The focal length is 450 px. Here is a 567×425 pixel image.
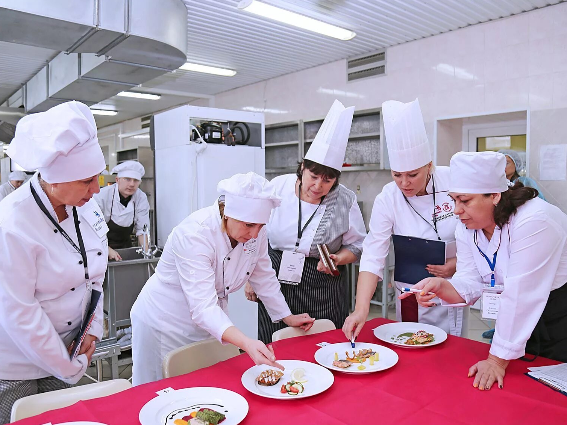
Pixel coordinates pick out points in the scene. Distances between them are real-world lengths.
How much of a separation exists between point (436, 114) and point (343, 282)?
3239 mm

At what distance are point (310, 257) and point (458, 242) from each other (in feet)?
2.50

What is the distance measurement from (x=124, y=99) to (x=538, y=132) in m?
6.82

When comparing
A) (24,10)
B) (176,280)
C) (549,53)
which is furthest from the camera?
(549,53)

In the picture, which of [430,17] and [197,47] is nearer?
[430,17]

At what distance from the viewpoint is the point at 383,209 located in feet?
7.44

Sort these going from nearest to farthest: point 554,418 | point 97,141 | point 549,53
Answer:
point 554,418
point 97,141
point 549,53

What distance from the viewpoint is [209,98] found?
27.8 ft

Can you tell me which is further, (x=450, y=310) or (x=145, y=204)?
(x=145, y=204)

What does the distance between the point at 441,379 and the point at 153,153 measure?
3.95 meters

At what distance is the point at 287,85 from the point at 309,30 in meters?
2.06

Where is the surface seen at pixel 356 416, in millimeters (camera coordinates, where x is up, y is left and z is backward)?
(-577, -207, -1278)

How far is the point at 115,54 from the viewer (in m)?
4.24

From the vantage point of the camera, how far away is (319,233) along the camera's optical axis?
7.97ft

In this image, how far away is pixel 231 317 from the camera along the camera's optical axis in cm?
397

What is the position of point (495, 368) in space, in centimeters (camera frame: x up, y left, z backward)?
(-52, -71, -152)

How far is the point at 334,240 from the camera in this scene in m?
2.47

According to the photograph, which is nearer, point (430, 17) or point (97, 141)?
point (97, 141)

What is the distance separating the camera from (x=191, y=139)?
13.3ft

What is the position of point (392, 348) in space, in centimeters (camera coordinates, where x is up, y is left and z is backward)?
(-55, -44, -184)

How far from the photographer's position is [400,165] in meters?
2.12

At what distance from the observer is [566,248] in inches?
63.7

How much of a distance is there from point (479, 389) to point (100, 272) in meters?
1.42
